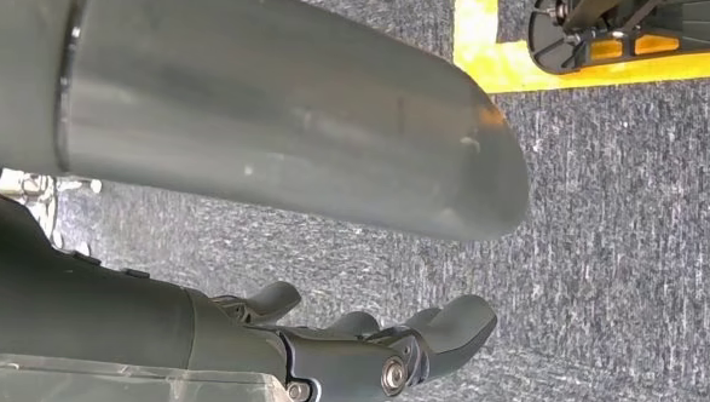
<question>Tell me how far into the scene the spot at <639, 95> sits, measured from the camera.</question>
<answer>The camera is 24 inches from the spot at <639, 95>.</answer>
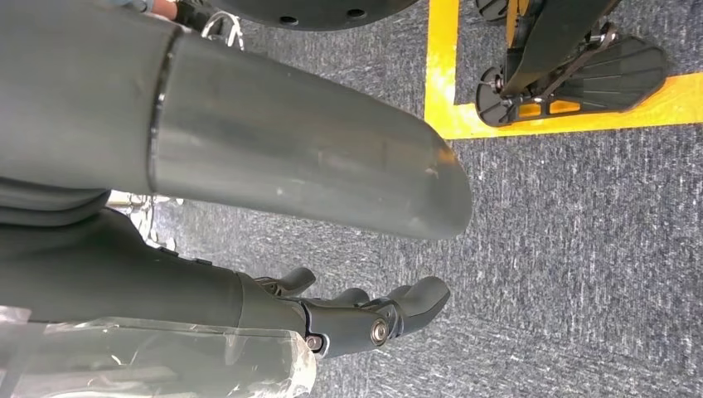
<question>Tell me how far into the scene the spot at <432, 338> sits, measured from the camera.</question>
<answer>The camera is 29 inches from the spot at <432, 338>.</answer>
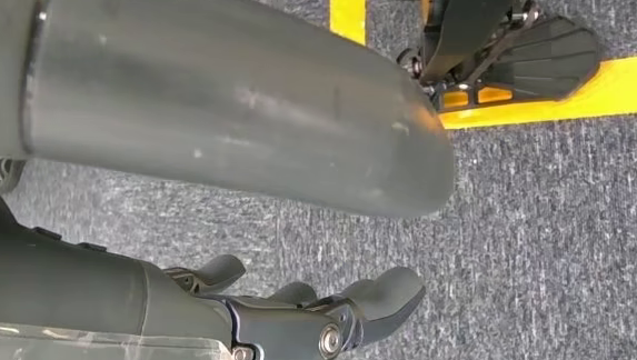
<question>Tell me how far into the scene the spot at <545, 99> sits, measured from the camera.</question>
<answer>The camera is 25 inches from the spot at <545, 99>.</answer>
